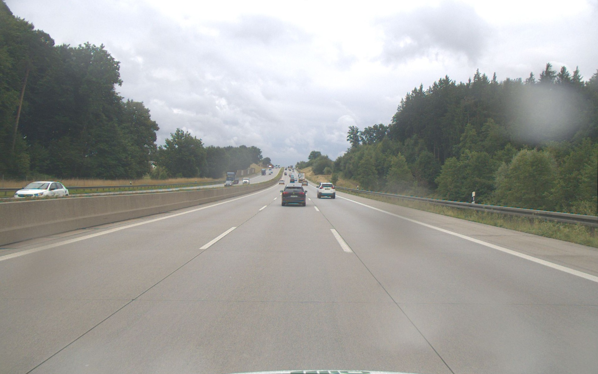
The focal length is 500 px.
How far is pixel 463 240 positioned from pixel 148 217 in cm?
1426

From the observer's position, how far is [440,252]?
12.0 m

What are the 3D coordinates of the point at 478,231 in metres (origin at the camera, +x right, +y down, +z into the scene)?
(6.17, 1.59, 17.81)

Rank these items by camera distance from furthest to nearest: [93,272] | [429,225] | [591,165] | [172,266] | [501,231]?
[591,165]
[429,225]
[501,231]
[172,266]
[93,272]

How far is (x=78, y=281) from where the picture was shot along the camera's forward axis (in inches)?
310

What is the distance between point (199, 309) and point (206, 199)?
34.2m

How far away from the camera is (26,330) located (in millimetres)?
5270

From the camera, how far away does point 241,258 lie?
1066 cm

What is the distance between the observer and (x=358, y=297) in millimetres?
7041

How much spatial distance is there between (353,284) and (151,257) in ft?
15.6

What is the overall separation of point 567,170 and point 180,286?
4910 centimetres

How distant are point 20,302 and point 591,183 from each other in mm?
44795

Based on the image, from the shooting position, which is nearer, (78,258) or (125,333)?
(125,333)

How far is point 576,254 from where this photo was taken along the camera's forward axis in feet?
39.3

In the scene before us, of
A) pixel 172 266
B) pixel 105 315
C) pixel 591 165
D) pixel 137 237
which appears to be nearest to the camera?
pixel 105 315

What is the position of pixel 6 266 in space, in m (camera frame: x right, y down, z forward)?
(-5.47, 1.45, 9.25)

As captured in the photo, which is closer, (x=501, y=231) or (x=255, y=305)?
(x=255, y=305)

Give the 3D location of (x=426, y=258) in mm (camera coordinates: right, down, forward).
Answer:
(2645, 1531, 10881)

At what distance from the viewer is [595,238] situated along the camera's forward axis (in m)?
14.0

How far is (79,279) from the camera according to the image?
811cm

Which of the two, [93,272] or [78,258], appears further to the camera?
[78,258]

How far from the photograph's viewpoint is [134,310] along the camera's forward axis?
610cm

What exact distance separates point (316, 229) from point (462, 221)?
8.59m
